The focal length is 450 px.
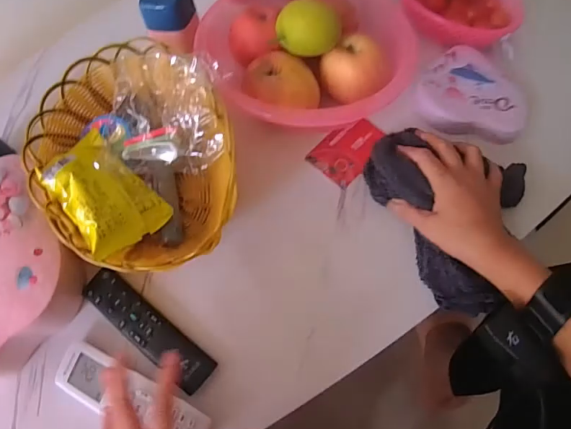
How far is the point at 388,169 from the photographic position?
400 millimetres

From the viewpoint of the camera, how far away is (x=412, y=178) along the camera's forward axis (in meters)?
0.394

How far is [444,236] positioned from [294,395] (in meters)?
0.195

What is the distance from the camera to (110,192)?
363mm

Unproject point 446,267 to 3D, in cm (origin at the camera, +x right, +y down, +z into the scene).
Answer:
(14.9, 4.5, 39.1)

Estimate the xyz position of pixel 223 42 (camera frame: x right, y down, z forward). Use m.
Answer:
(-0.063, -0.193, 0.463)

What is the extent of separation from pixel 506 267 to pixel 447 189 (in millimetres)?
86

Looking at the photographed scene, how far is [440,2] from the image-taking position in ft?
1.627

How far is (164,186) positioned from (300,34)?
7.80 inches

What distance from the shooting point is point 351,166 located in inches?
17.96

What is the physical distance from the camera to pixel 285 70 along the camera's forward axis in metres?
0.423

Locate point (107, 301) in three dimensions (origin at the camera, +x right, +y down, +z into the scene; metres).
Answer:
(-0.170, 0.080, 0.394)

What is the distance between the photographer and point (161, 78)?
0.378 metres

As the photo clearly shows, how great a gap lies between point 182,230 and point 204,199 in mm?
38

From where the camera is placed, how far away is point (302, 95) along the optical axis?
42.9 cm

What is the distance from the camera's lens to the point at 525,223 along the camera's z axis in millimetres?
427
